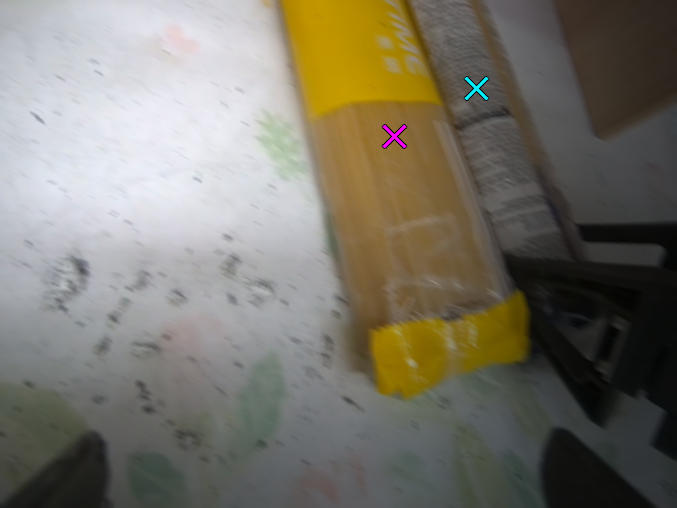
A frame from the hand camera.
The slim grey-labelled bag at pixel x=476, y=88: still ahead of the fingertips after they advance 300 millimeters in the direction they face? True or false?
false
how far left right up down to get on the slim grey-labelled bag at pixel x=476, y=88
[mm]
right by 93 millimeters, then up by 29 millimeters
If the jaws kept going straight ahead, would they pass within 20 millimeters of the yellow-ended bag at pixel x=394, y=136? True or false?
false
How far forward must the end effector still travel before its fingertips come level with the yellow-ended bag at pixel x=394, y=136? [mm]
144 millimeters
